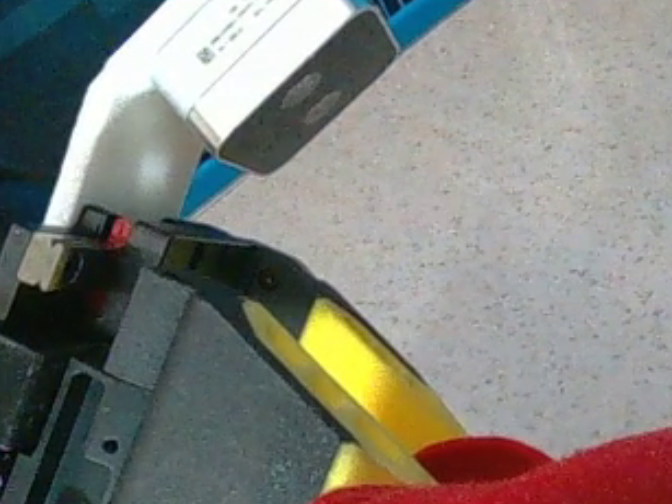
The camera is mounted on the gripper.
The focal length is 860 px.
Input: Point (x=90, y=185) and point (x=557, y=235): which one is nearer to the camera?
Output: Point (x=90, y=185).
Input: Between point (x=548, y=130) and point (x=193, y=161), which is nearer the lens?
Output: Point (x=193, y=161).
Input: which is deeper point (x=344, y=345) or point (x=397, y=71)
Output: Point (x=397, y=71).
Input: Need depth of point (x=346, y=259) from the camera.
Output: 55.8cm.
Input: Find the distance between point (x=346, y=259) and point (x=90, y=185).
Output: 39.1cm.
